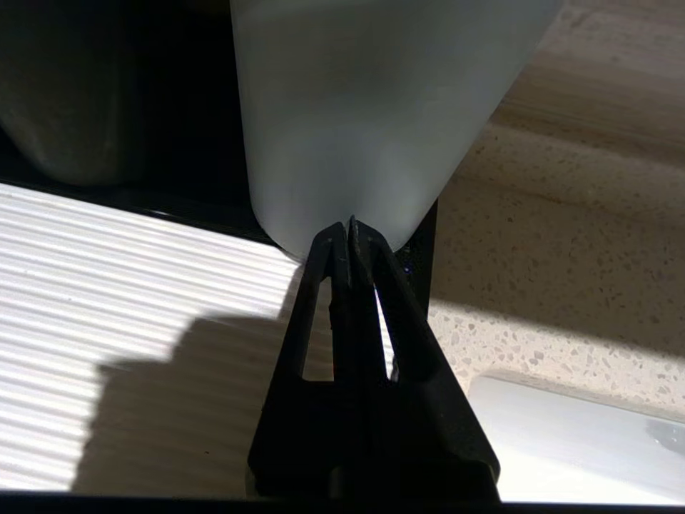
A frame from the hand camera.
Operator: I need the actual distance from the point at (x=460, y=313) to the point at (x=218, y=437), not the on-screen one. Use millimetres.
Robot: 138
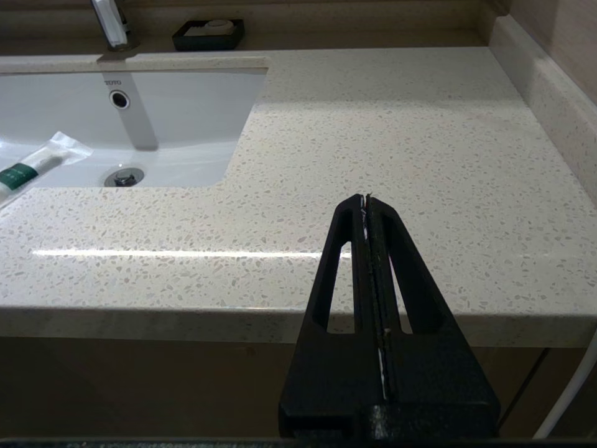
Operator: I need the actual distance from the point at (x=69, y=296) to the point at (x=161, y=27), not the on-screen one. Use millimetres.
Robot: 527
